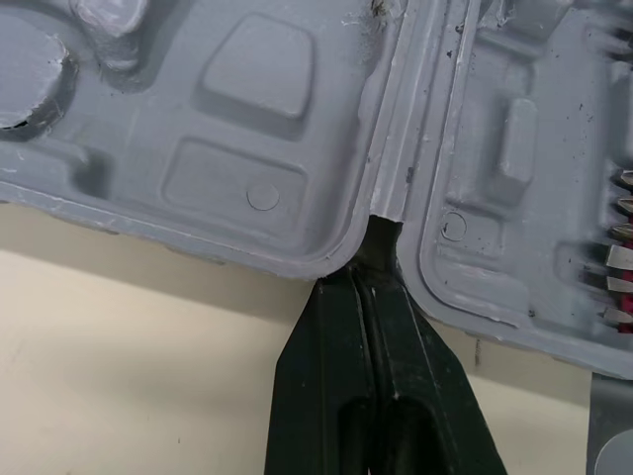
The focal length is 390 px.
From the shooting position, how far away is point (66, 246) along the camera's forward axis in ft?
0.311

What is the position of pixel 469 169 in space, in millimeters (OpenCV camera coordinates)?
(40, -19, 104)

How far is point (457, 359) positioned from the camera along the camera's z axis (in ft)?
0.215

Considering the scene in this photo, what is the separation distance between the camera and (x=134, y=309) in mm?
96

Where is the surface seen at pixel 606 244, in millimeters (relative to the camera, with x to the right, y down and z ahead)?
(80, 1, 108)

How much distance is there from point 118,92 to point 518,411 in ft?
0.446

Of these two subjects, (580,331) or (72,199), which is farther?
(580,331)

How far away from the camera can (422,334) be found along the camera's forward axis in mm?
68

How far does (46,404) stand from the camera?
9.0 cm

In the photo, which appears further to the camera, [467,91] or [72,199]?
[467,91]

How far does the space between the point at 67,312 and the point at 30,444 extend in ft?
0.098

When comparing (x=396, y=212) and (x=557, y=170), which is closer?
(x=396, y=212)

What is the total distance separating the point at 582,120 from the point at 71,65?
0.456ft

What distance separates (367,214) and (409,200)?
0.034 ft

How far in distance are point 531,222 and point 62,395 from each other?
0.126 m

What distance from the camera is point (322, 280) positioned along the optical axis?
82mm

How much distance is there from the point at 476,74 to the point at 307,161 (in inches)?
2.20

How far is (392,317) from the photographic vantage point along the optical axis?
0.070 meters

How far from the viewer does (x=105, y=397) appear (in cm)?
9.2

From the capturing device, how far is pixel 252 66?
101 millimetres

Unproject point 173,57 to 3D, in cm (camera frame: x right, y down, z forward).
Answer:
(-3.7, -4.6, 9.8)
